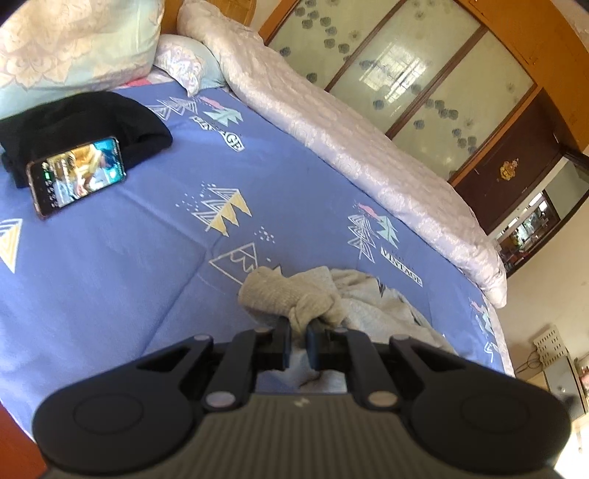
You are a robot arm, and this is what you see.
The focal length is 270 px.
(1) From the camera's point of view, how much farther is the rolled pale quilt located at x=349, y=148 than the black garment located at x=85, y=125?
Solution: 634 mm
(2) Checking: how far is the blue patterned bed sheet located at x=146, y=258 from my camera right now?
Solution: 290 mm
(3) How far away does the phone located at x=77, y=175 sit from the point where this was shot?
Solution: 259 mm
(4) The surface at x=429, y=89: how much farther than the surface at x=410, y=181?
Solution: 648 mm
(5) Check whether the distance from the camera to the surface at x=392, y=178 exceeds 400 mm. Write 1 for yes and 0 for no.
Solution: 1
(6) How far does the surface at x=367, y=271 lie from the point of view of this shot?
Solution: 570 mm
